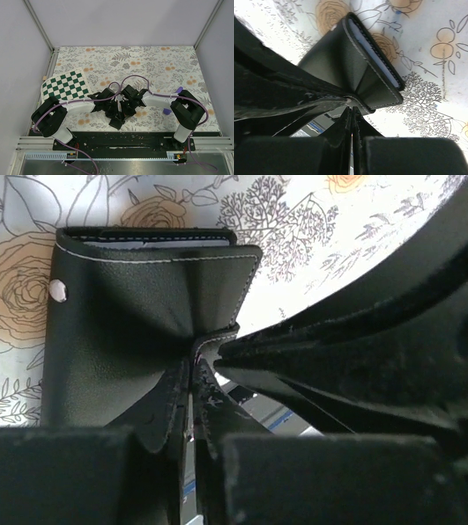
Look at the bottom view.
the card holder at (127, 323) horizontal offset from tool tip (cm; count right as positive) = -1.9
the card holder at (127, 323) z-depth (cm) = 12.2
